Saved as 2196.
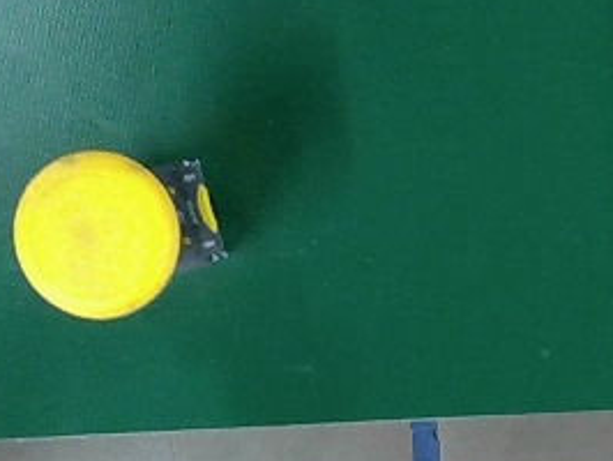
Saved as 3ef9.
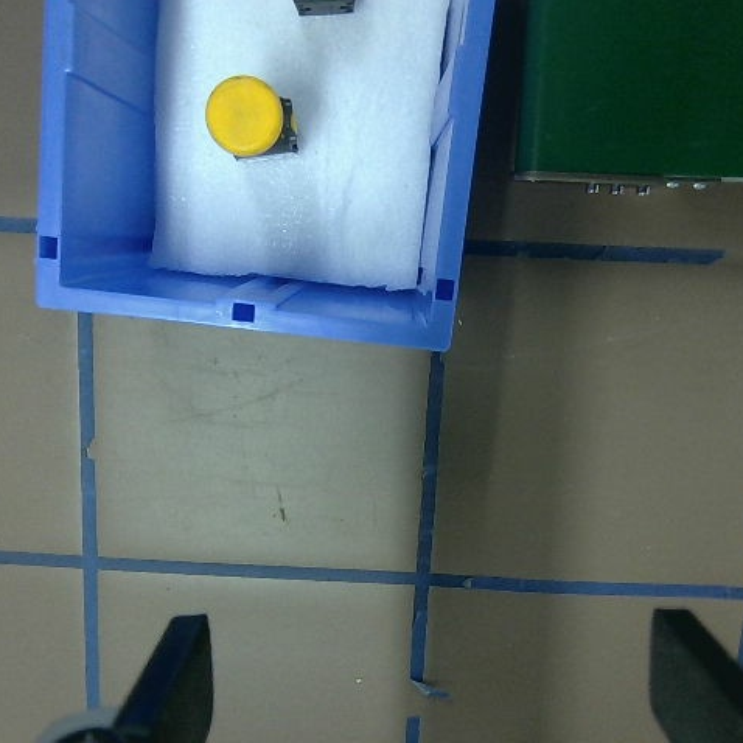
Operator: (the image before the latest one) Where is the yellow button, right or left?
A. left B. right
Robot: A
